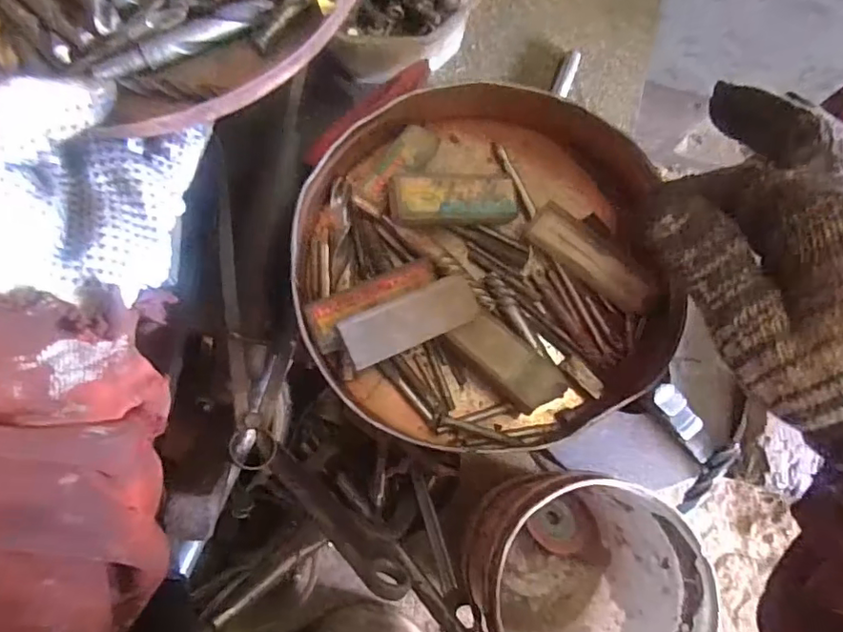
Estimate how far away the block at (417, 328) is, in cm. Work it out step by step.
Endpoints: (344, 348), (474, 292)
Physical span ≈ 7.4 cm
Apparent span = √((474 − 344)² + (348 − 292)²) = 142 px
Focal length ≈ 550 px
Distance from the camera = focal length × physical span ÷ apparent span = 550 × 7.4 ÷ 142 = 28.7 cm
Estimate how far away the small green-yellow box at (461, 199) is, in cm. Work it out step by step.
Endpoints: (388, 199), (518, 199)
Physical span ≈ 7.5 cm
Apparent span = 518 − 388 = 130 px
Distance from the camera = focal length × physical span ÷ apparent span = 550 × 7.5 ÷ 130 = 31.7 cm
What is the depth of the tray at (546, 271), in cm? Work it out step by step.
Endpoints: (290, 296), (686, 296)
Physical span ≈ 22.4 cm
Apparent span = 686 − 290 = 396 px
Distance from the camera = focal length × physical span ÷ apparent span = 550 × 22.4 ÷ 396 = 31.1 cm
